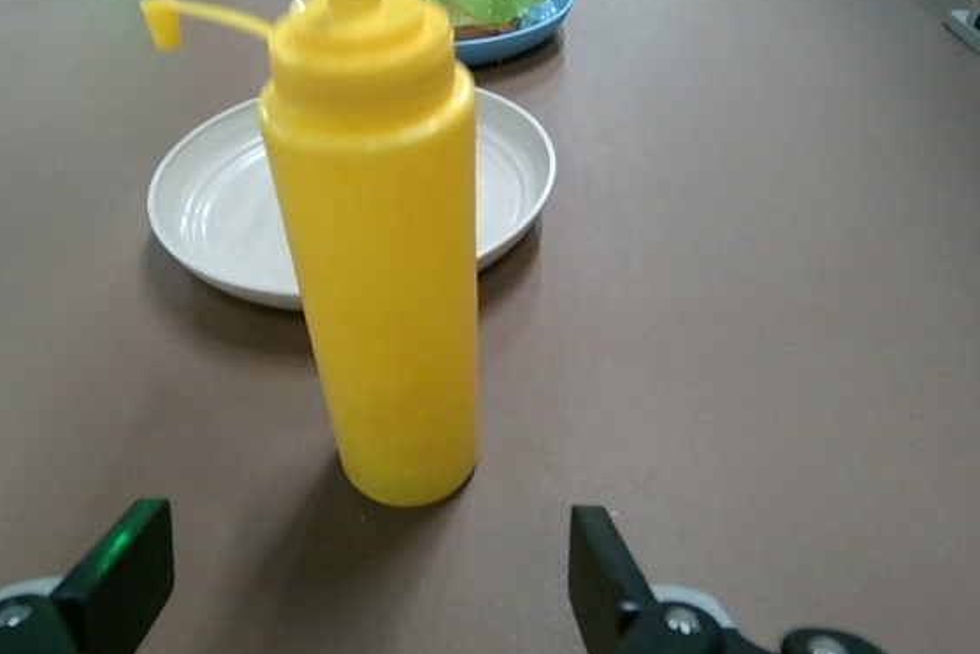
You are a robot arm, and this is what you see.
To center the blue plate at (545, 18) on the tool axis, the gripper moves 10 centimeters to the right and 20 centimeters up.
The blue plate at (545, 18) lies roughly 41 centimeters from the fingertips.
